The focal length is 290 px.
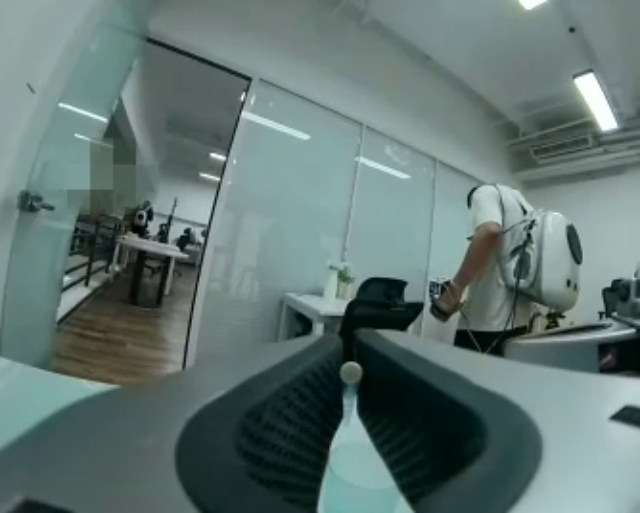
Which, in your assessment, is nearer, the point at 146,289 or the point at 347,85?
the point at 347,85

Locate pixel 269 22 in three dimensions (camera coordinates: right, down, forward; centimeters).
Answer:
(-48.6, -195.4, 193.4)

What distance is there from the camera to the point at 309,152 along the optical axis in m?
2.242

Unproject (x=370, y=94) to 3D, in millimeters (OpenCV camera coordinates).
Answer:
(487, -1581, 2507)

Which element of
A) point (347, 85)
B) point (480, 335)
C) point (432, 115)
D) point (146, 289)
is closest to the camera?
point (480, 335)

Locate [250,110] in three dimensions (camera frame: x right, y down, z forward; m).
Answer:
(-0.553, -1.084, 1.977)

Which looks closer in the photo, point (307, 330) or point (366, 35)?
point (307, 330)

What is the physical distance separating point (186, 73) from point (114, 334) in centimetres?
237.3

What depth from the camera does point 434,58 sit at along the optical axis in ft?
8.210

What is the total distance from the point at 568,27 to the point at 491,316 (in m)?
2.766

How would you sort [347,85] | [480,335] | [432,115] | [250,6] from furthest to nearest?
[432,115] → [347,85] → [250,6] → [480,335]

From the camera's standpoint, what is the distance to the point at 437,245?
9.998 ft

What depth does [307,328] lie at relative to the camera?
6.267ft

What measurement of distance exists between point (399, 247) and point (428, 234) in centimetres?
45.1

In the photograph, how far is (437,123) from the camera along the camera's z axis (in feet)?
9.824

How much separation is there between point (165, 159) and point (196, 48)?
1.133m

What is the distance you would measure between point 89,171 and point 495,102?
169.24 inches

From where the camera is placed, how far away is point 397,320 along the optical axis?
161.9 cm

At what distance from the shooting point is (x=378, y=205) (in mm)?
2605

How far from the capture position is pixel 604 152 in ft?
8.801

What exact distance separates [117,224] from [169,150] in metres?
1.311

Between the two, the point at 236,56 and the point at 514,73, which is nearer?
the point at 236,56

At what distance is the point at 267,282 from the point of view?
2.169 meters
